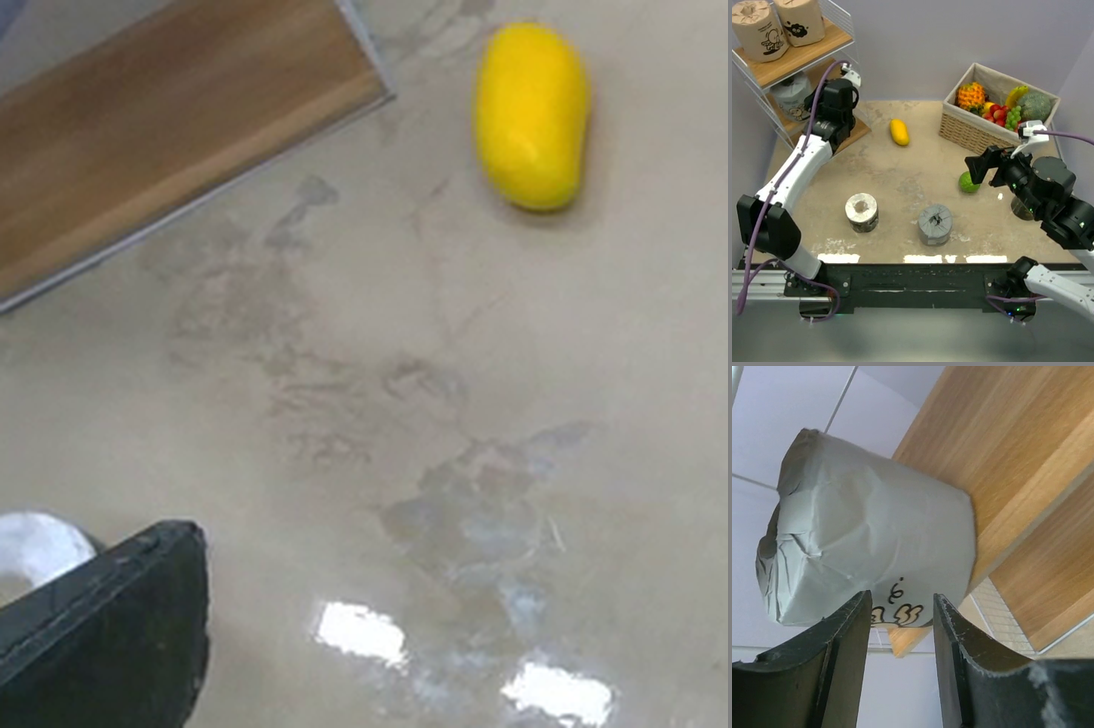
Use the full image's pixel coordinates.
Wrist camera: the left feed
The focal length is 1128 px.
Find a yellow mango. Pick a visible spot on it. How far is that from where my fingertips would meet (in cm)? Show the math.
Where the fingertips would meet: at (499, 541), depth: about 14.9 cm
Yellow mango: at (532, 115), depth: about 60.3 cm
Forward = object depth - fingertip depth = 60.3 - 14.9 = 45.4 cm
Right of the fingertips: about 1.3 cm
Down from the fingertips: about -17.3 cm
Straight-line distance = sqrt(forward^2 + right^2 + down^2) = sqrt(45.4^2 + 1.3^2 + (-17.3)^2) = 48.6 cm
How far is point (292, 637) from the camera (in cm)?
55.6
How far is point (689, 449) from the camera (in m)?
0.54
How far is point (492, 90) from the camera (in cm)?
61.9
